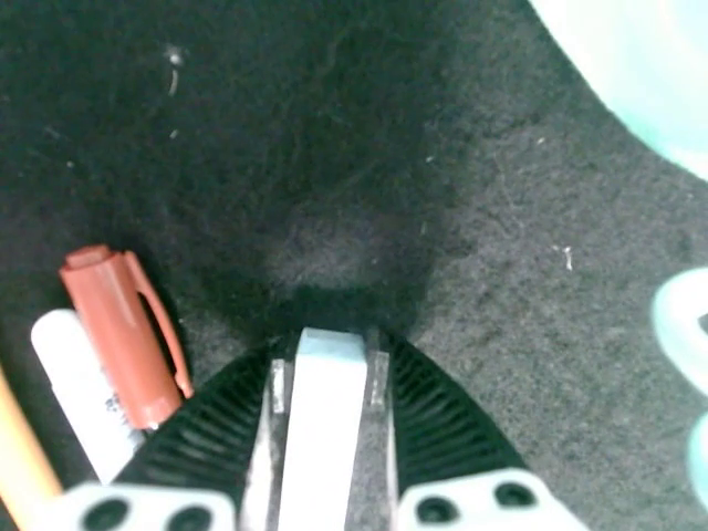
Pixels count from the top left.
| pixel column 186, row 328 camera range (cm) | 13.3 |
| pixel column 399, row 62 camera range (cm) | 11.4 |
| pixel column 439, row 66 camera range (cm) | 11.5 |
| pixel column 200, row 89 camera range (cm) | 11.5 |
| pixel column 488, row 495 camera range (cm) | 7.8 |
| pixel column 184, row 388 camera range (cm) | 13.5 |
